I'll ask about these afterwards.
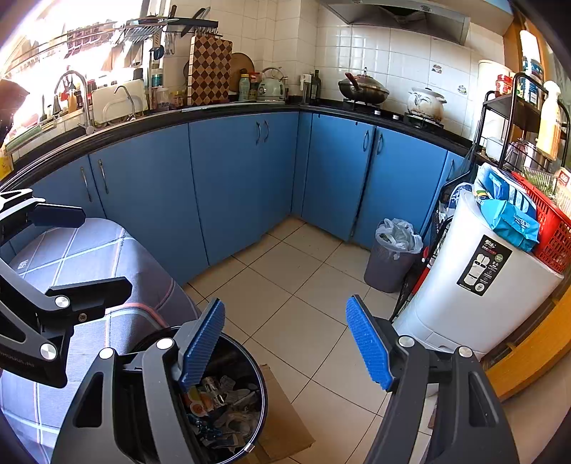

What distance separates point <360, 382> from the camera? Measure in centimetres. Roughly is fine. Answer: About 68 centimeters.
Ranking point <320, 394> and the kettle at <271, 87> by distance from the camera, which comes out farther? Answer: The kettle at <271, 87>.
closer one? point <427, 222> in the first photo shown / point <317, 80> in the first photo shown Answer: Point <427, 222> in the first photo shown.
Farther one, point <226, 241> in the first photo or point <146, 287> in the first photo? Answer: Point <226, 241> in the first photo.
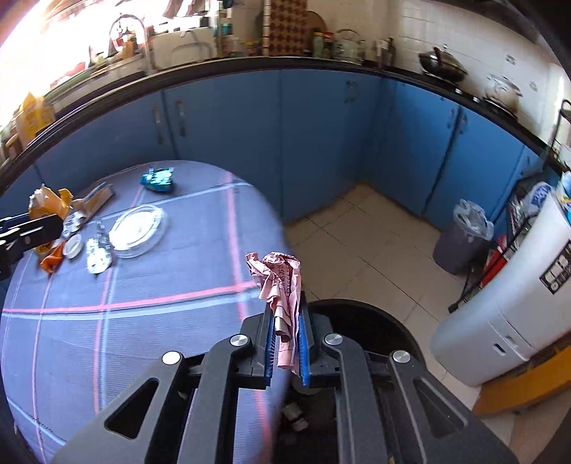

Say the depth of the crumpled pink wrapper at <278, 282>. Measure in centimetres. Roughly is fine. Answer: About 11 centimeters.
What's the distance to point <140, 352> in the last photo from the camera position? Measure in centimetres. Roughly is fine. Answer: About 14 centimeters.
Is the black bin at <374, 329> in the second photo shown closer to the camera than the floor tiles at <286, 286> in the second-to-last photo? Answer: Yep.
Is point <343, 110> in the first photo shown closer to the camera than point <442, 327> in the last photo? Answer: Nope.
